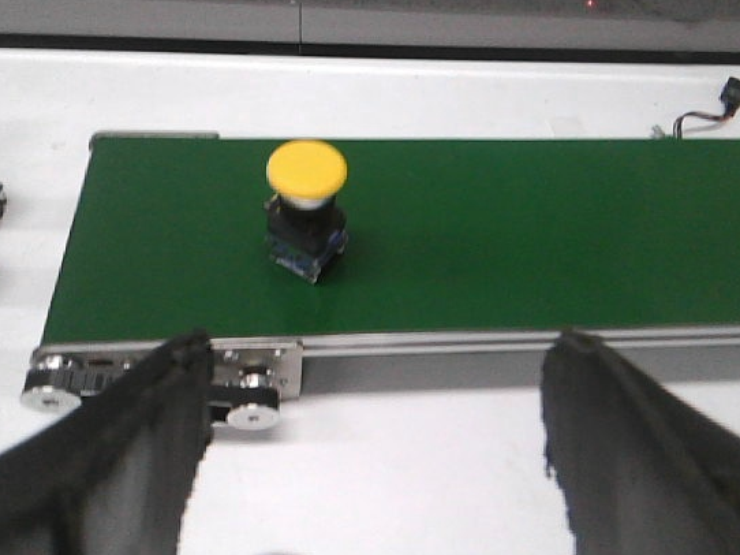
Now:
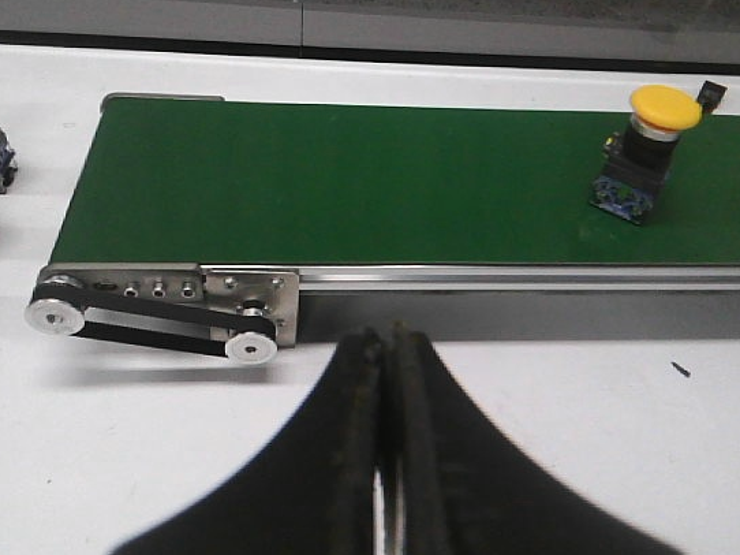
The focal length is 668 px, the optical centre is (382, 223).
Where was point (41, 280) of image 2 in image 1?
[34, 363]
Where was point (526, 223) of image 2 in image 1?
[538, 278]
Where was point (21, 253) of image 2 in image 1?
[16, 299]
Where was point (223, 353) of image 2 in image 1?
[226, 421]
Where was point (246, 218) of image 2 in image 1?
[245, 280]
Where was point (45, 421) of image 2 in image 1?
hidden
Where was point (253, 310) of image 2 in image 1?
[255, 376]
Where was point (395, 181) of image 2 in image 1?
[401, 229]
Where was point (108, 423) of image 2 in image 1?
hidden
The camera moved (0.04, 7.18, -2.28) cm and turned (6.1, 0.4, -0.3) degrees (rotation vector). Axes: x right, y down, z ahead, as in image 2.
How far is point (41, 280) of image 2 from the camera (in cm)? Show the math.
Same point in image 1: (34, 363)
Lens distortion: small
With the camera's turn undone = (34, 363) rotated by (-6.1, -0.4, 0.3) degrees = (17, 438)
Parallax in y = 438 - 280 = 158 px
Pixels from centre = 438 - 223 = 215 px
Depth = (focal length * move down - pixels from centre * move ahead) / parallax = (668 * 7.18 - 215 * (-2.28)) / 158 = (4796.24 - (-490.2)) / 158 = 5286.44 / 158 = 33.5 cm
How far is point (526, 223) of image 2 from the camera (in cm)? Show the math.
Same point in image 1: (538, 278)
Lens distortion: small
With the camera's turn undone = (538, 278) rotated by (-6.1, -0.4, 0.3) degrees = (535, 351)
Parallax in y = 351 - 223 = 128 px
Pixels from centre = 351 - 223 = 128 px
Depth = (focal length * move down - pixels from centre * move ahead) / parallax = (668 * 7.18 - 128 * (-2.28)) / 128 = (4796.24 - (-291.84)) / 128 = 5088.08 / 128 = 39.8 cm
